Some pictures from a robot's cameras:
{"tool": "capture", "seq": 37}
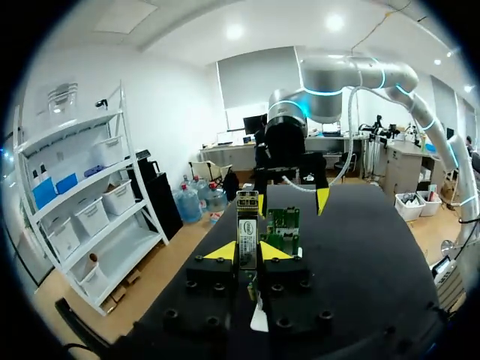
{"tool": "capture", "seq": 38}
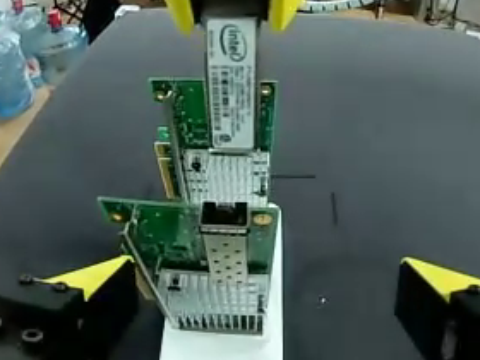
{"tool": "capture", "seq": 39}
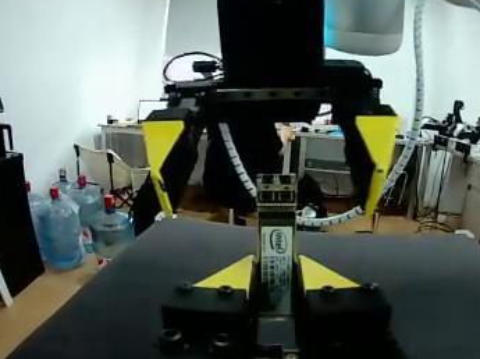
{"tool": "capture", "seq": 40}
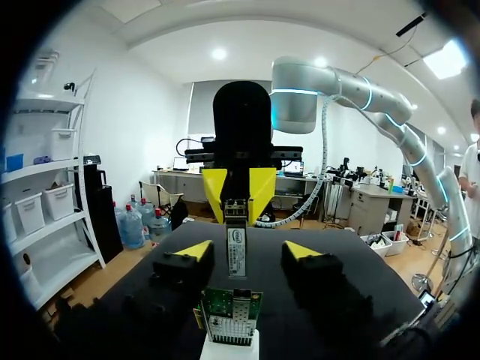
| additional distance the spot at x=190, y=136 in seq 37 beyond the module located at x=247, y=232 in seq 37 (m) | 2.44 |
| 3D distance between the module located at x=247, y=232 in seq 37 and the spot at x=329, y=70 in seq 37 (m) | 0.34 |
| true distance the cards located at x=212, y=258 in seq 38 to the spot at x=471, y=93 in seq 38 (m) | 0.46 |
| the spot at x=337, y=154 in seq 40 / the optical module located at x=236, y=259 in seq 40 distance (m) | 3.14 |
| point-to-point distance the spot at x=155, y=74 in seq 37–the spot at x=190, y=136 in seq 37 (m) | 1.28 |
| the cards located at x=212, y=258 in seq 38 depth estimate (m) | 0.13 |
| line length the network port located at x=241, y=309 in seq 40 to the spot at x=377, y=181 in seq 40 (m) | 3.19 |
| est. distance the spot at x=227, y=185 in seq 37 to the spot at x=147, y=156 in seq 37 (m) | 1.21 |
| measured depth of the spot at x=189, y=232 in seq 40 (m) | 0.50 |
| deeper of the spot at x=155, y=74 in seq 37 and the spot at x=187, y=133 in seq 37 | spot at x=187, y=133 in seq 37 |
